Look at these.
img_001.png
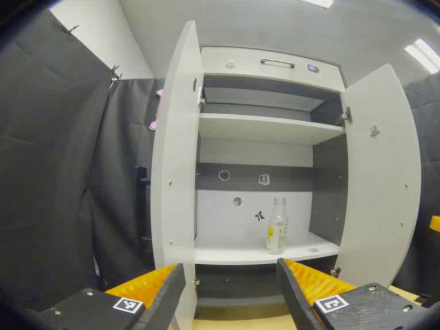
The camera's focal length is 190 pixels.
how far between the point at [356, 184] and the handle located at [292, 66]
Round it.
approx 50 cm
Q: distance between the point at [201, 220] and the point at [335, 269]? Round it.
58 cm
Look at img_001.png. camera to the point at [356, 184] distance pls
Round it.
45 cm, roughly.
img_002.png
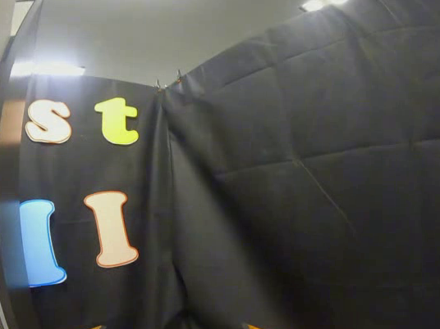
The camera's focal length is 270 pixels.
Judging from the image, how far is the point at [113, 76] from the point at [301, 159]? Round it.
The distance is about 112 cm.
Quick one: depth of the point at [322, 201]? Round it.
65 cm from the camera.
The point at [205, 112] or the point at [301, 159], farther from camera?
The point at [205, 112] is deeper.
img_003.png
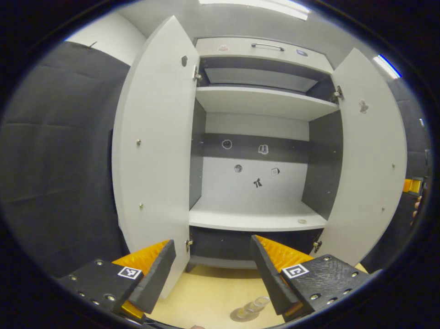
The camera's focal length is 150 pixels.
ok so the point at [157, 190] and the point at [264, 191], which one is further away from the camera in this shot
The point at [264, 191] is farther.
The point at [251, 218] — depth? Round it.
The point at [251, 218] sits about 46 cm away.
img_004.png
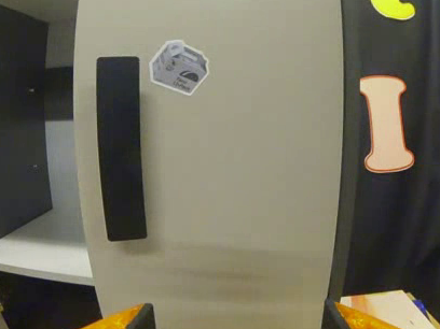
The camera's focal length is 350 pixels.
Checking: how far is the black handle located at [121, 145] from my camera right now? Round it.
The black handle located at [121, 145] sits about 28 cm away.
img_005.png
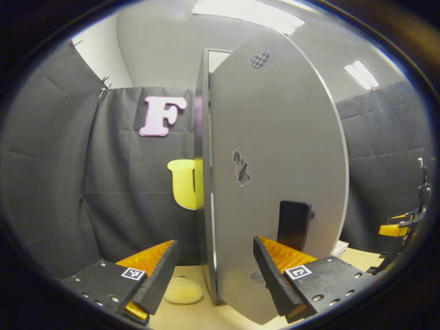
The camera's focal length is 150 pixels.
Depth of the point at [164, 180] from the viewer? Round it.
Roughly 74 cm from the viewpoint.
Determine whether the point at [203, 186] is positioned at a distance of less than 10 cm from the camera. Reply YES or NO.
NO
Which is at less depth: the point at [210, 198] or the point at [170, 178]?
The point at [210, 198] is closer to the camera.
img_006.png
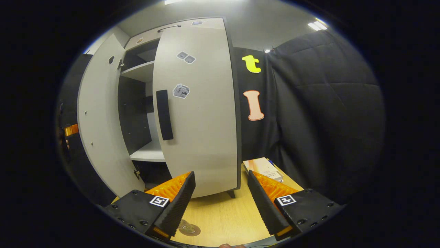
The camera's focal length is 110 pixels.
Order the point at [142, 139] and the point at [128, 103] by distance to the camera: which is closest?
That would be the point at [128, 103].
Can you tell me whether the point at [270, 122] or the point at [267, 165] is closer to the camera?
That would be the point at [267, 165].
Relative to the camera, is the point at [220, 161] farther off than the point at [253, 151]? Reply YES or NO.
NO
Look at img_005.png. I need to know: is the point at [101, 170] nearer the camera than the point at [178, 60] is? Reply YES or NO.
YES
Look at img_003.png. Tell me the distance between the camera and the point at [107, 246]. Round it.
Close to 62 cm.
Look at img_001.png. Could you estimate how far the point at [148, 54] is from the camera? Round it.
The point at [148, 54] sits about 205 cm away.
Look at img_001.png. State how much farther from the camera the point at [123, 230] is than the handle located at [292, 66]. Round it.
About 31 cm.
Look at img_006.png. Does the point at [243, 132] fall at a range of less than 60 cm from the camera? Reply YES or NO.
NO
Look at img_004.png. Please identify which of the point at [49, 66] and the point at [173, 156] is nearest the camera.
The point at [173, 156], I think.
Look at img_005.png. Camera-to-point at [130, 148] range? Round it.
It's 70 cm away.
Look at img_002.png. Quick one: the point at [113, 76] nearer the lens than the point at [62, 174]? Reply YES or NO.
NO
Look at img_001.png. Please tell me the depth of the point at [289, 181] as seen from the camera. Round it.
I'd say 76 cm.
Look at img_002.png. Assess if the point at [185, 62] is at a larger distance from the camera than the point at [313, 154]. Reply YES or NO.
YES
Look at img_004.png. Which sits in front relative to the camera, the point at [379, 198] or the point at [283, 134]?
the point at [283, 134]
